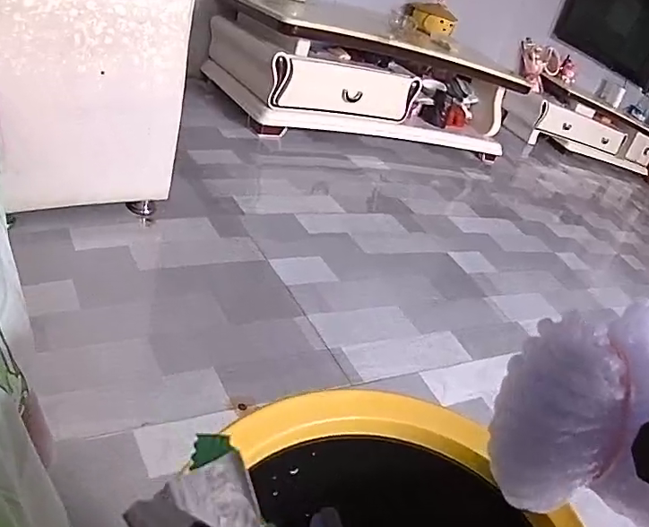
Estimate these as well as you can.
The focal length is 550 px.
The spot at (41, 248) sits 3.6 ft from the camera.
The spot at (482, 358) sits 4.1 ft from the camera.
The spot at (608, 59) sits 11.7 ft from the camera.
The spot at (481, 285) sits 5.1 ft from the camera.
